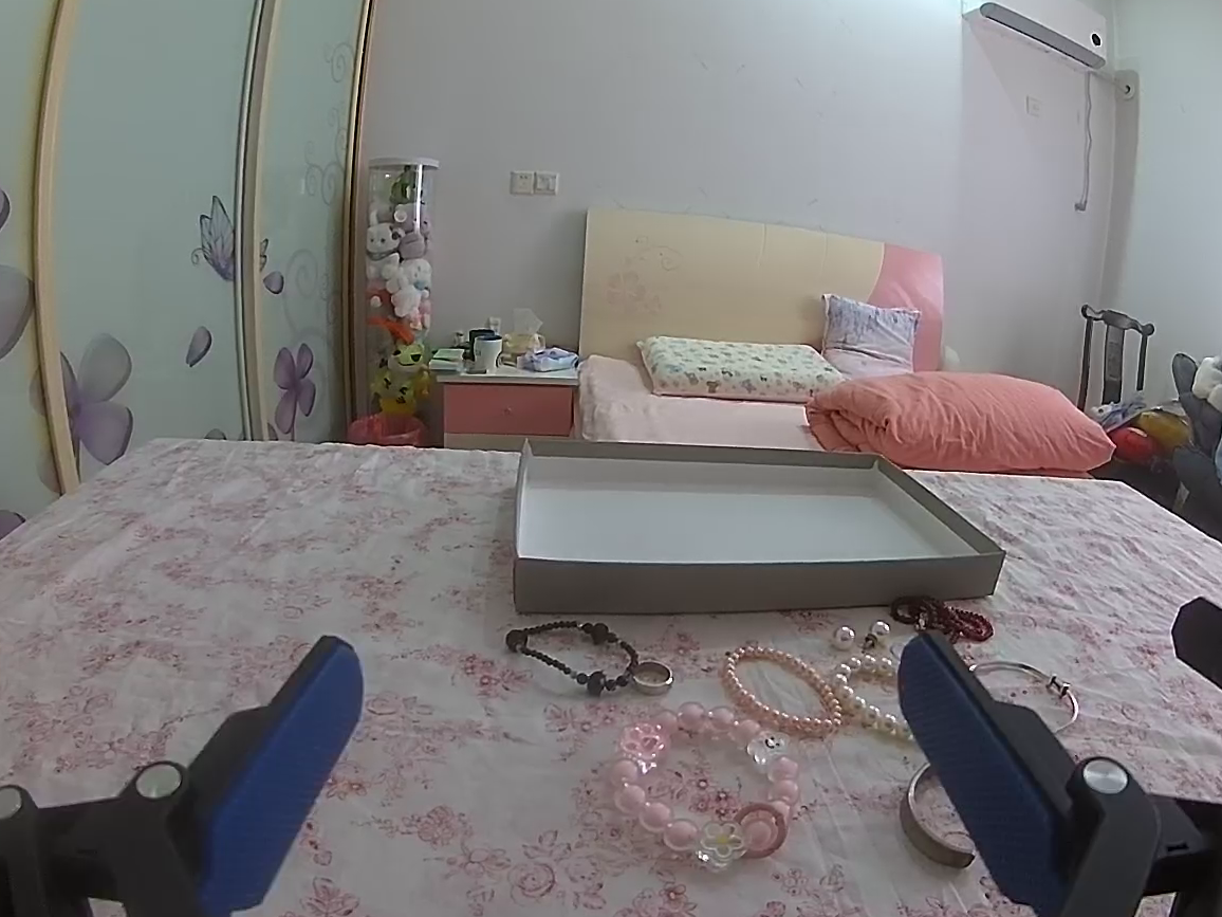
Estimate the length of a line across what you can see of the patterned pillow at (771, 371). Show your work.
Physical span ≈ 65.6 cm
Endpoints: (646, 364), (842, 375)
Span in the image = √((842 − 646)² + (375 − 364)²) = 196 px
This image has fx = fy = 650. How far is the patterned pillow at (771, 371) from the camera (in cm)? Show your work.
Distance = focal length × physical span / span in the image = 650 × 65.6 / 196 = 217.6 cm
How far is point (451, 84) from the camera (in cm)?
204.2
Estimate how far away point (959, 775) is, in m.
0.081
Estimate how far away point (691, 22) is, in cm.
205.9
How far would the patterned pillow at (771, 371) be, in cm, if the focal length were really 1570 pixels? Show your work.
Distance = focal length × physical span / span in the image = 1570 × 65.6 / 196 = 525.5 cm
